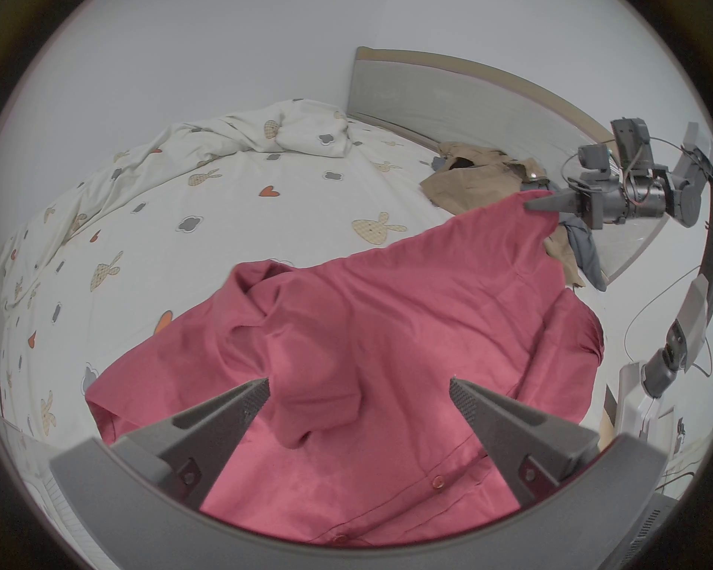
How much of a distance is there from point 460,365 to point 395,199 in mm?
277

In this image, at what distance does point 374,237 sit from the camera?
24.0 cm

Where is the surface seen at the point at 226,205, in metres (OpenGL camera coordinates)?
(-0.176, 0.108, -0.219)

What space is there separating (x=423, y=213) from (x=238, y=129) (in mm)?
458

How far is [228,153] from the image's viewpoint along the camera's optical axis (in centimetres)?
31.7

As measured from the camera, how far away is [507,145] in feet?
1.554

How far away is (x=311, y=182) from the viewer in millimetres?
293

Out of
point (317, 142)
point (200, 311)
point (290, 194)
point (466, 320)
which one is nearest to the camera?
point (200, 311)

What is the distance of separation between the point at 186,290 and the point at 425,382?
225 mm

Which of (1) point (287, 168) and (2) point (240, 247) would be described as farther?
(1) point (287, 168)

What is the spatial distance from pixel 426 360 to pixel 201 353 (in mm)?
181

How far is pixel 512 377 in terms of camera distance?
0.503 feet

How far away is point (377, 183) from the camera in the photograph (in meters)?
0.339

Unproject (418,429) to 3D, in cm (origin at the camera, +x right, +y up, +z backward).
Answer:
(4.4, -10.3, -11.4)

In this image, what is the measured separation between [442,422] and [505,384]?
88 mm

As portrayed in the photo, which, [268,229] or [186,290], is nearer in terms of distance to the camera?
[186,290]

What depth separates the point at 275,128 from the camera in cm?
34.4

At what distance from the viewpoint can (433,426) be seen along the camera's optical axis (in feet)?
0.382

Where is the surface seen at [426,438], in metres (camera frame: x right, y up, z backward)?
(0.050, -0.109, -0.110)

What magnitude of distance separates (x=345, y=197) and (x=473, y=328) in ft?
0.819

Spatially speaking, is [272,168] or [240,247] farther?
[272,168]

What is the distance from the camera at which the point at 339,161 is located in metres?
0.372

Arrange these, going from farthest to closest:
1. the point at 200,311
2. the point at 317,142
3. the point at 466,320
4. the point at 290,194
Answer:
the point at 317,142 → the point at 290,194 → the point at 466,320 → the point at 200,311
